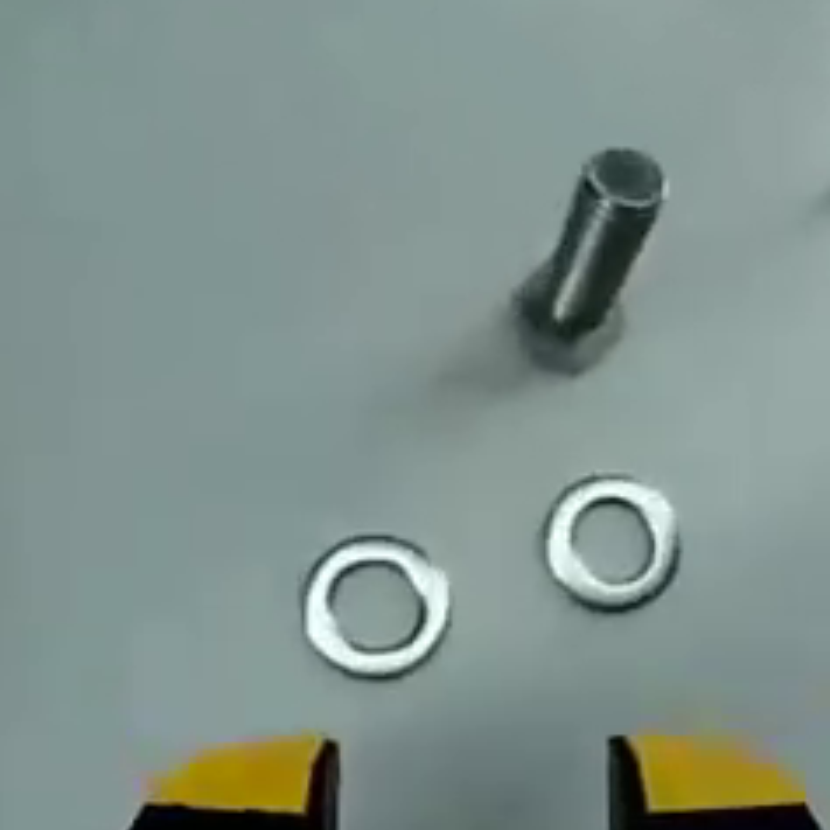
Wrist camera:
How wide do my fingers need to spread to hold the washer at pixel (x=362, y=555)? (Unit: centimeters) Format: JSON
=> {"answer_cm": 3.6}
